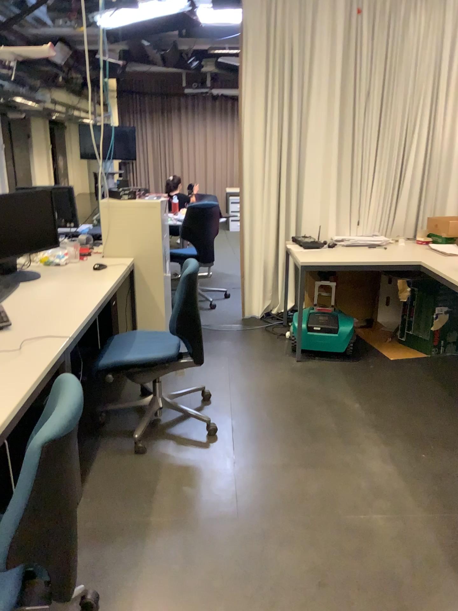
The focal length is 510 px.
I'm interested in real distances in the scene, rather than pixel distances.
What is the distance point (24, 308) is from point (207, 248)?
246 centimetres

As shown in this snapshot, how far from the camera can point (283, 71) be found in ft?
13.0

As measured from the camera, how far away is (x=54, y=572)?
1.29m

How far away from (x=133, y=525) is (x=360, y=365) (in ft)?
6.80

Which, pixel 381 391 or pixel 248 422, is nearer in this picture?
pixel 248 422

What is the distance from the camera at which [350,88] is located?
4012mm

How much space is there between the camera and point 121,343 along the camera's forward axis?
275 cm

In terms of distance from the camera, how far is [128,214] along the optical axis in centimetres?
348

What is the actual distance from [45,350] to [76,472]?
1.97ft

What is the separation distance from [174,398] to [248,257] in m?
1.72

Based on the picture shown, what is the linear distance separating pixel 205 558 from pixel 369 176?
3.31m

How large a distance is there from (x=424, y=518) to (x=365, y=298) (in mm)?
2517

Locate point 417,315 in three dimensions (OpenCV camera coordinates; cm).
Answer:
(140, 8, 379)

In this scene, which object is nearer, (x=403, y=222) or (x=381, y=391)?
(x=381, y=391)

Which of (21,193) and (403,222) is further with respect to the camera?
(403,222)

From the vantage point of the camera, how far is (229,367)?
3531 mm

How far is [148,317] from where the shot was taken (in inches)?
144

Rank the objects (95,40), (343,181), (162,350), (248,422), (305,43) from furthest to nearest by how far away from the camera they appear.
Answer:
(343,181), (305,43), (95,40), (248,422), (162,350)

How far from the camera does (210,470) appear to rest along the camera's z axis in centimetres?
240

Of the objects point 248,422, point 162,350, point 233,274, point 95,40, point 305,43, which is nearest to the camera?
point 162,350

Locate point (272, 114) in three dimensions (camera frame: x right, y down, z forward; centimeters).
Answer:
(33, -150, 404)

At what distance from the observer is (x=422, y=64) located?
397cm

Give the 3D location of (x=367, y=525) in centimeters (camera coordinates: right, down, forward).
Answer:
(55, 89, 205)
